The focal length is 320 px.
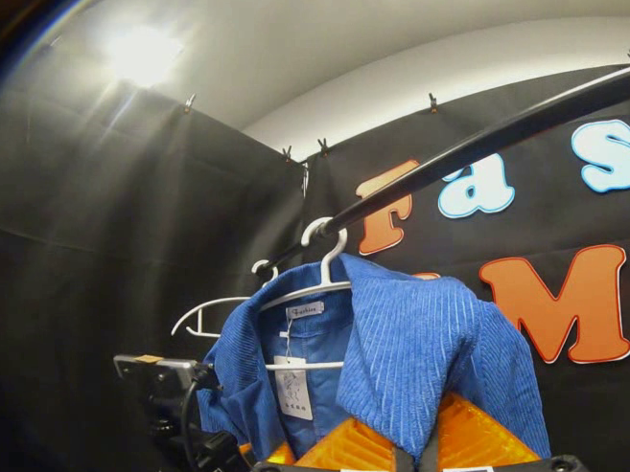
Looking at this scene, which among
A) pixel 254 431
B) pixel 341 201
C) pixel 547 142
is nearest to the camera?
pixel 254 431

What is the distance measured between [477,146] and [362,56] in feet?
7.361

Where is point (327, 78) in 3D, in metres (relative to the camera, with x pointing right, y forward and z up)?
(0.001, 2.094, 1.372)

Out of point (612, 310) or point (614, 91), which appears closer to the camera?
point (614, 91)

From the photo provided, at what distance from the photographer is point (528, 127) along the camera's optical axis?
135mm

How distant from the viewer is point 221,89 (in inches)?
84.13

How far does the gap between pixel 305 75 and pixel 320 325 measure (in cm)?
227.5

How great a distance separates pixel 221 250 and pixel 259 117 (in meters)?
1.749

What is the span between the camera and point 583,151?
562mm

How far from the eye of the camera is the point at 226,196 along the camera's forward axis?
3.955 ft

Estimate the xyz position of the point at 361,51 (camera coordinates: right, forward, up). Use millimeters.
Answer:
(213, 1837, 1513)

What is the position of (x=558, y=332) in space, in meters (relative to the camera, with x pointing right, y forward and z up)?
(0.553, 0.515, -0.262)

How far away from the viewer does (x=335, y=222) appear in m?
0.371

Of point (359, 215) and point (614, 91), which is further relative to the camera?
point (359, 215)

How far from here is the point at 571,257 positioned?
53.4 centimetres

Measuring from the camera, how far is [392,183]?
0.263 metres

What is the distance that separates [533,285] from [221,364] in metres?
0.698

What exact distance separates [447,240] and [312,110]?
1542 millimetres

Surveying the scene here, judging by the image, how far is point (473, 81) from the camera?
103.4 centimetres

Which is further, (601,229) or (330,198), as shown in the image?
(330,198)

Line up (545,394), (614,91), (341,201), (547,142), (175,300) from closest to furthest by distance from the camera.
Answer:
(614,91) → (545,394) → (547,142) → (175,300) → (341,201)

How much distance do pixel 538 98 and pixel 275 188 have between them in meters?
1.137

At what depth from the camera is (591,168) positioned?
536 mm
